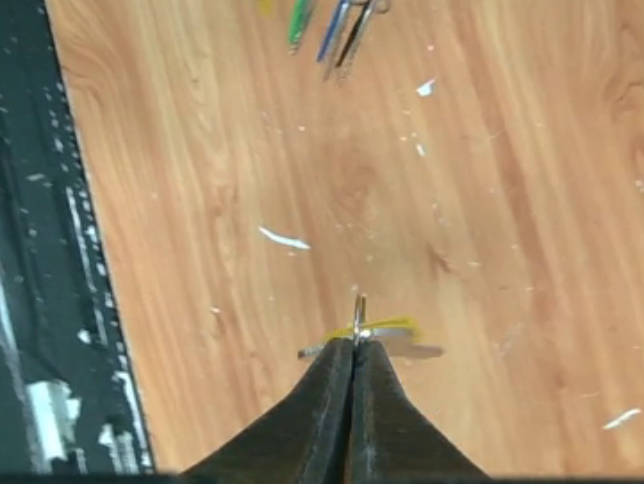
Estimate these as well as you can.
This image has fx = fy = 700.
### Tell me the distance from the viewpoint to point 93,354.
440 mm.

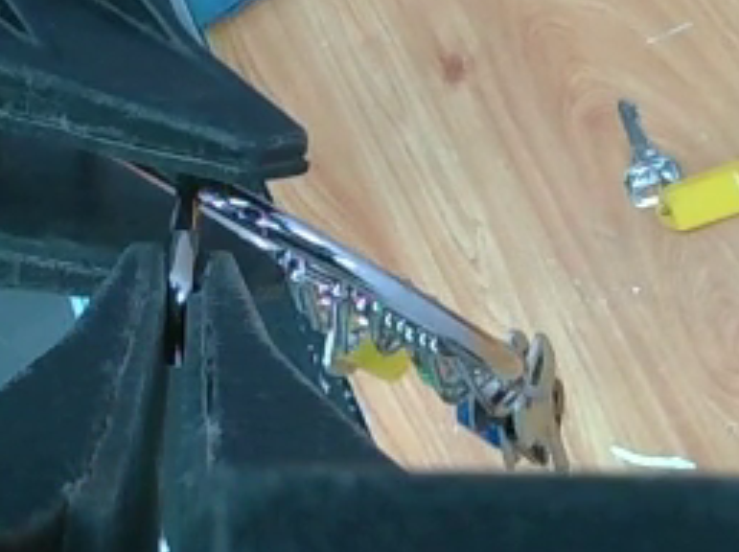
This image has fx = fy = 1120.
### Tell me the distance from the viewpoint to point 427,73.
579 mm.

